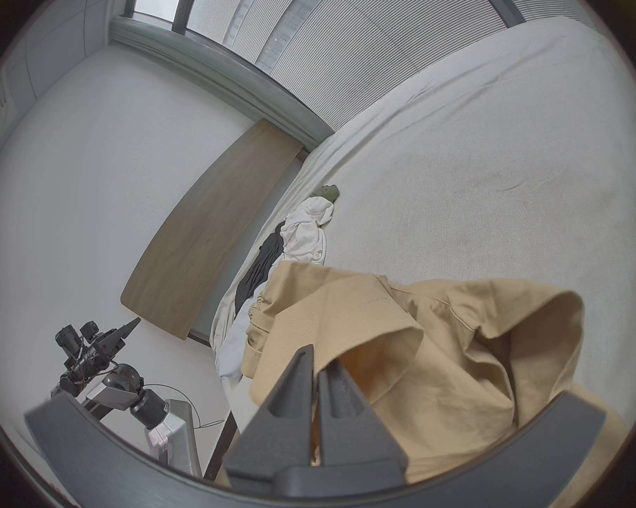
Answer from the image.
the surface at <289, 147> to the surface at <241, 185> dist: 505 mm
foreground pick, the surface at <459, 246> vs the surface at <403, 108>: The surface at <459, 246>
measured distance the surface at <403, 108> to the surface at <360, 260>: 530 mm
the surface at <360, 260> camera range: 275 mm
